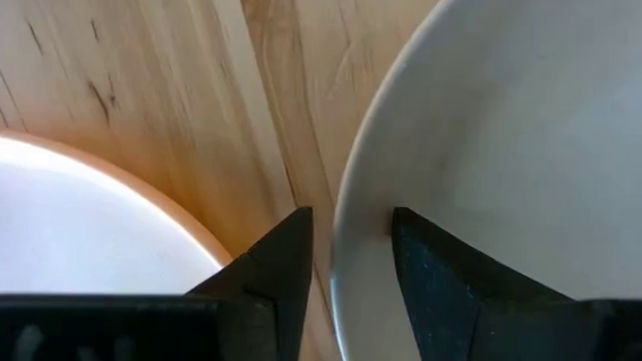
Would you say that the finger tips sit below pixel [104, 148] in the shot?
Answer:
yes
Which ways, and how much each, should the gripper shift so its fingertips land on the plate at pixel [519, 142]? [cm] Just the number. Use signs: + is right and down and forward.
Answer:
[+4.7, -2.4, +0.5]
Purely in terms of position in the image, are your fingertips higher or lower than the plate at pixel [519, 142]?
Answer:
lower
